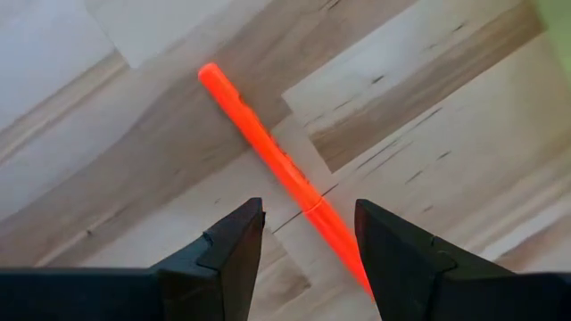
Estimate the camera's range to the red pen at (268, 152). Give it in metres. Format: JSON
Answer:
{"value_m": 0.120}
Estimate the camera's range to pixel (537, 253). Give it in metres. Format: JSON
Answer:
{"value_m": 0.141}
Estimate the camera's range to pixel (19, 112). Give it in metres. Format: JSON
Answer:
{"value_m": 0.113}
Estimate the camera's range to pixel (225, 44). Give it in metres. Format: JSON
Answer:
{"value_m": 0.114}
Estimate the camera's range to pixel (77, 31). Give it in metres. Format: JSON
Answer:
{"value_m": 0.110}
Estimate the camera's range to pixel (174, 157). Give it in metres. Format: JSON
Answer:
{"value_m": 0.120}
